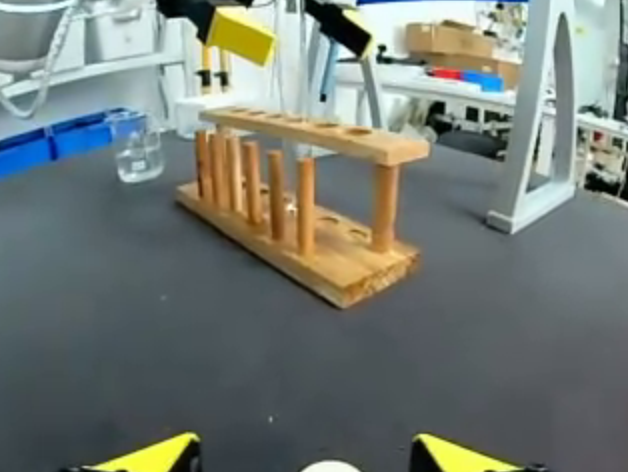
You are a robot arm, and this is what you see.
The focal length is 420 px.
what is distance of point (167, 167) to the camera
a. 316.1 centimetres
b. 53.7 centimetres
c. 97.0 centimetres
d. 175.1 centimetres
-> b.
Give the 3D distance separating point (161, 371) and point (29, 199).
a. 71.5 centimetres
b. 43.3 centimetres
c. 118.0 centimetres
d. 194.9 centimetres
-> b.
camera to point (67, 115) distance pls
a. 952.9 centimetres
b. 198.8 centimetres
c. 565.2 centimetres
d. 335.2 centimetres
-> b.
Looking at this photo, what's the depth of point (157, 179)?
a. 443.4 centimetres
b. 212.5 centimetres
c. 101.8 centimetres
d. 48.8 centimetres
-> d.
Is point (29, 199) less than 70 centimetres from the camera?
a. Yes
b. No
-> a.
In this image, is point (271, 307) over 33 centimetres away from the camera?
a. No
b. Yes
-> a.
